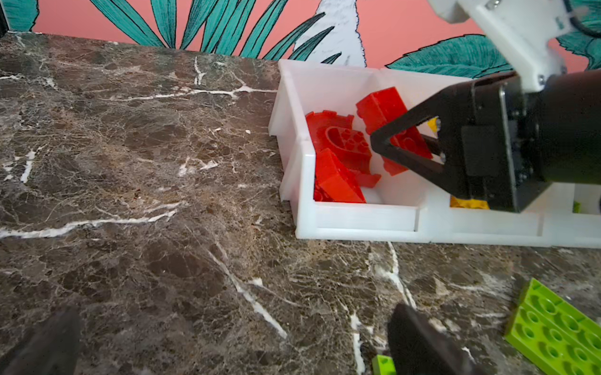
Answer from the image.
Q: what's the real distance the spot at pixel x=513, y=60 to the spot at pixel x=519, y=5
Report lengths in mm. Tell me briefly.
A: Roughly 31 millimeters.
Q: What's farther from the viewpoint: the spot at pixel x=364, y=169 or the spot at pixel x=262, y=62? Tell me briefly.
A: I think the spot at pixel x=262, y=62.
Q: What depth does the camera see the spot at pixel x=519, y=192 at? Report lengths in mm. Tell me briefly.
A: The spot at pixel x=519, y=192 sits about 204 millimeters away.
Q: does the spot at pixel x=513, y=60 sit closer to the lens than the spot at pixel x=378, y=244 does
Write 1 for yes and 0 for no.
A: 1
